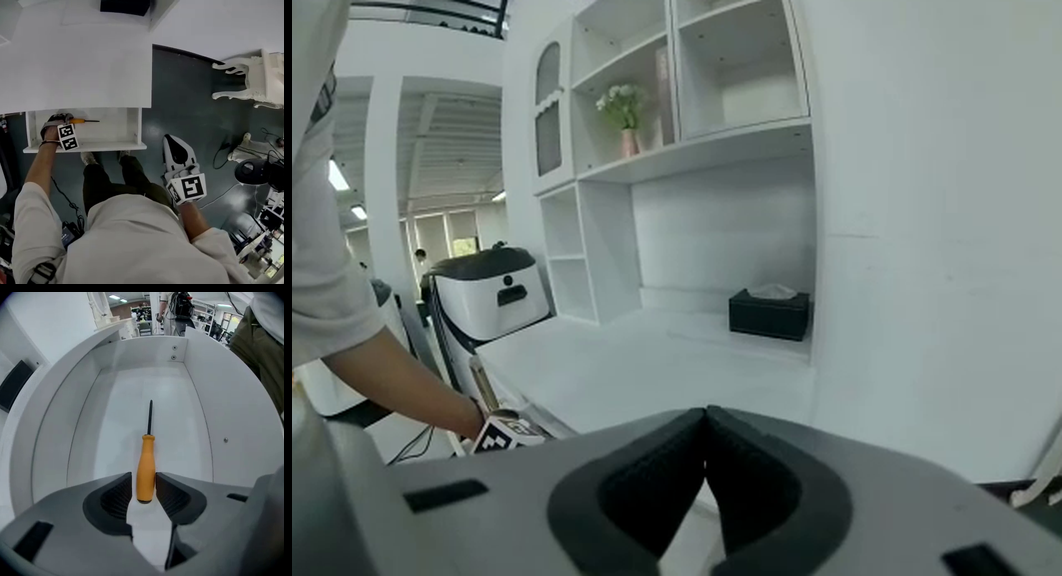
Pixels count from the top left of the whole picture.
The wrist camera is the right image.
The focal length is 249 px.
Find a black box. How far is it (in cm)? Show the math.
Position in the image: (770, 314)
Endpoints: (766, 336), (773, 284)
Span in pixels = √((773 − 766)² + (336 − 284)²) = 52 px
True span ≈ 13.9 cm
Depth = focal length × true span / span in pixels = 249 × 13.9 / 52 = 66.6 cm
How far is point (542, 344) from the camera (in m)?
0.711
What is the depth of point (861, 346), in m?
0.640
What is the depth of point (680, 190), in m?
0.814
